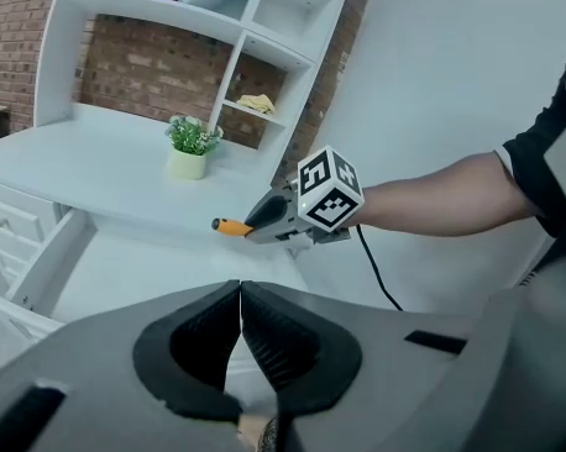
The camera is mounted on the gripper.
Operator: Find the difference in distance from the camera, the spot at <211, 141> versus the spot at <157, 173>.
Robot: 7.5 centimetres
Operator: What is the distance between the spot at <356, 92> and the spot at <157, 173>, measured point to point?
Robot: 96.6 centimetres
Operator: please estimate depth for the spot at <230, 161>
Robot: 77.8 centimetres
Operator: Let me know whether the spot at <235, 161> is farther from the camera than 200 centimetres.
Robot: No
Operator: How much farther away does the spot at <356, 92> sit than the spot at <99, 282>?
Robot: 52.1 centimetres
